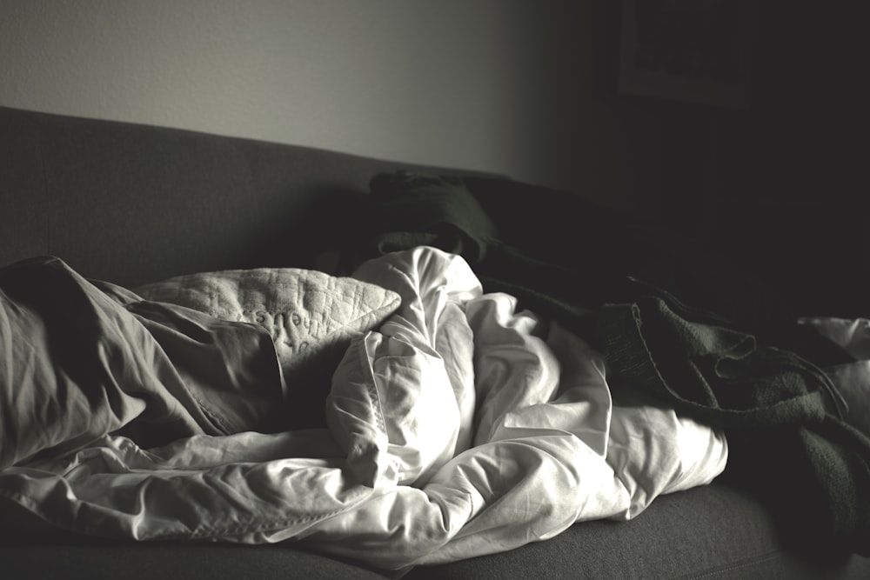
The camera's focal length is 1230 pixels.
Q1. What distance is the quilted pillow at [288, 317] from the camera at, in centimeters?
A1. 190.2 centimeters.

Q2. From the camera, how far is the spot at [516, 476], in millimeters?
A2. Depth: 1764 millimeters.

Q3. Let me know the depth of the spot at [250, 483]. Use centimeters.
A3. Maybe 159.5 centimeters.

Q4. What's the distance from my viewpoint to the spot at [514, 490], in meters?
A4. It's roughly 1.737 meters from the lens.

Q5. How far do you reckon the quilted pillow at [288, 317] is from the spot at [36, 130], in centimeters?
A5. The distance is about 66.2 centimeters.

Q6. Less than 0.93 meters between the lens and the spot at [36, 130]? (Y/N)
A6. N.

